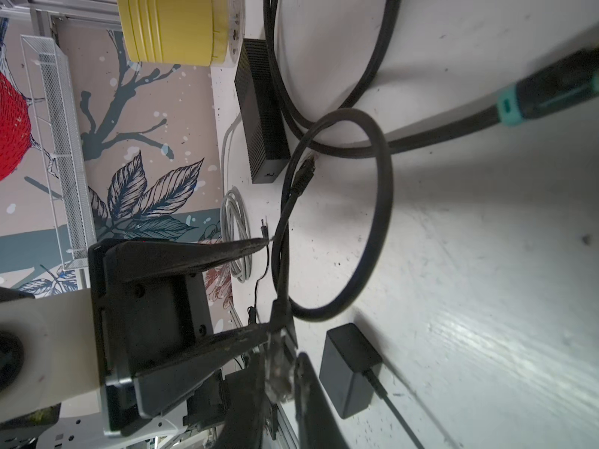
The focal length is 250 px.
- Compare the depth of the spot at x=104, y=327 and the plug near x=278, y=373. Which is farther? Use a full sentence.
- Between the spot at x=104, y=327 and the plug near x=278, y=373, the greater distance from the camera belongs to the spot at x=104, y=327.
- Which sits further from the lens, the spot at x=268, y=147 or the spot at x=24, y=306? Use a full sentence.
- From the camera's viewpoint, the farther of the spot at x=24, y=306 and the spot at x=268, y=147 is the spot at x=268, y=147.
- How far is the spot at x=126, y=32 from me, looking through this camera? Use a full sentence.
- From where the picture was taken, the spot at x=126, y=32 is about 29.8 centimetres away.
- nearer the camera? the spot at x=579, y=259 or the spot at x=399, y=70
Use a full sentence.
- Comparing the spot at x=579, y=259 with the spot at x=399, y=70, the nearer to the camera is the spot at x=579, y=259.
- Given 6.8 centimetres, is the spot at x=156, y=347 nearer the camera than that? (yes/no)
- no
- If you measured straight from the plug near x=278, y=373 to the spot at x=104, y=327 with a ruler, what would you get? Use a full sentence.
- The straight-line distance between the plug near x=278, y=373 and the spot at x=104, y=327 is 10.4 centimetres.
